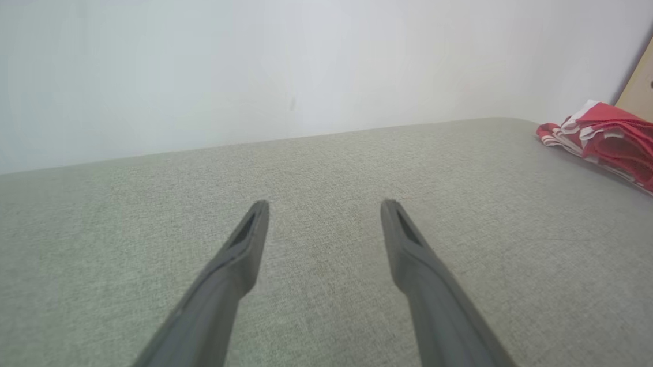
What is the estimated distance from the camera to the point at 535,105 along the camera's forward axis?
0.824 m

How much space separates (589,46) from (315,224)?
1.086 meters

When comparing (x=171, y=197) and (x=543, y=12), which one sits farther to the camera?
(x=543, y=12)

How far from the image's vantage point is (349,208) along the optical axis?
0.218 m

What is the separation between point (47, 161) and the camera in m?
0.382

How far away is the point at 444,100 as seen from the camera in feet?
2.172

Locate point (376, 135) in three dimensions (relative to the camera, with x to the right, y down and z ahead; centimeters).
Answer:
(6.9, -6.5, 38.4)

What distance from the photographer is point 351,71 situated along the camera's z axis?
0.526m

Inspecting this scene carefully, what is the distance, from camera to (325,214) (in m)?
0.210

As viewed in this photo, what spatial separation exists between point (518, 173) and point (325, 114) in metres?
0.344

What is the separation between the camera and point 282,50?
0.457 meters

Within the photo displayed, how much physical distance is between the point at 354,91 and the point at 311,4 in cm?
16.5

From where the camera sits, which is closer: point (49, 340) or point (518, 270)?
point (49, 340)

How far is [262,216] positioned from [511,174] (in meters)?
0.303

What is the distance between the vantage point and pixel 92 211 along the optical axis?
0.195 m

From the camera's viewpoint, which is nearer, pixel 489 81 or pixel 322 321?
pixel 322 321

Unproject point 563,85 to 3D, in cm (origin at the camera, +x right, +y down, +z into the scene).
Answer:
(72.5, -30.1, 84.3)
